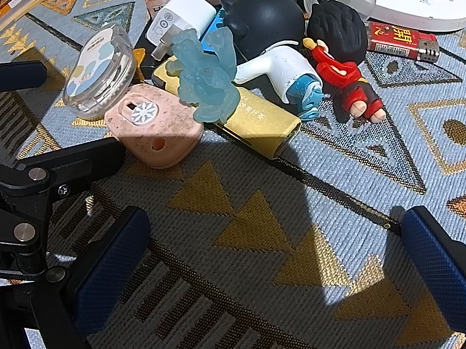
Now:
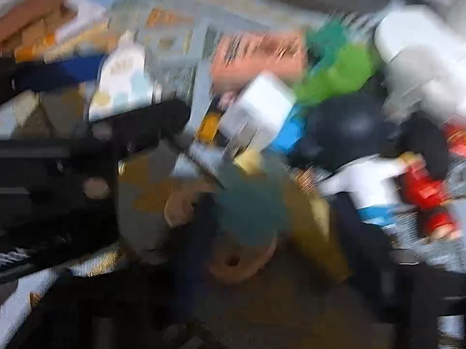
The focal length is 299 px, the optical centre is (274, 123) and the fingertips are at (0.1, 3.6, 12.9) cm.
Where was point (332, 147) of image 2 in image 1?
[245, 36]
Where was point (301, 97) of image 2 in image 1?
[222, 7]
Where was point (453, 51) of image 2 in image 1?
out of view
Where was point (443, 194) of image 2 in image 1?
[360, 72]
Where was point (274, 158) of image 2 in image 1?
[196, 55]
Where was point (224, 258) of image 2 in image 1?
[149, 143]
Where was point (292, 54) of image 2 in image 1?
out of view
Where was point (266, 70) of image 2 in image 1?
out of view
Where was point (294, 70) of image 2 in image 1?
out of view
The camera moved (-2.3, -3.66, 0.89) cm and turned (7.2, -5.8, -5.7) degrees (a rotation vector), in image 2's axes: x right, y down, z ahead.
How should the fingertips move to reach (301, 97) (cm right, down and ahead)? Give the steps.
Match in image 1: (222, 7)
Lens distortion: too large to triangulate
Estimated depth ~ 16.4 cm
Right of the camera = (x - centre x) * depth / focal length = (301 - 274) * 16.4 / 299 = 1.5 cm
Down from the camera = (y - centre y) * depth / focal length = (97 - 123) * 16.4 / 299 = -1.4 cm
From the fingertips = (right, down, depth) - fingertips = (1.5, -1.4, 16.4) - (0.1, 3.6, 12.9) = (1.4, -5.0, 3.5) cm
Would closing now pinch that exact spot? no
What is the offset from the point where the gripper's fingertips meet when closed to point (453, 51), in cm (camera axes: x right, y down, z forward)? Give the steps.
Match in image 1: out of view, so can't triangulate
Estimated depth ~ 21.1 cm
Right of the camera ~ 14.9 cm
Down from the camera ~ -6.0 cm
From the fingertips = (right, down, depth) - fingertips = (14.9, -6.0, 21.1) - (0.1, 3.6, 12.9) = (14.8, -9.6, 8.2) cm
Would closing now pinch that exact spot? no
